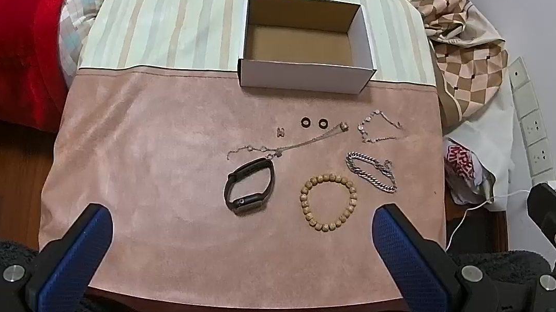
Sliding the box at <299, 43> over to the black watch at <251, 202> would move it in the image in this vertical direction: down.
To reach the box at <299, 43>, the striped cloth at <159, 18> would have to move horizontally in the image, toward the right.
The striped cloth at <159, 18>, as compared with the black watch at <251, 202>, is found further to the left in the image.
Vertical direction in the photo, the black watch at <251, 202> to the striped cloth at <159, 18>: up.
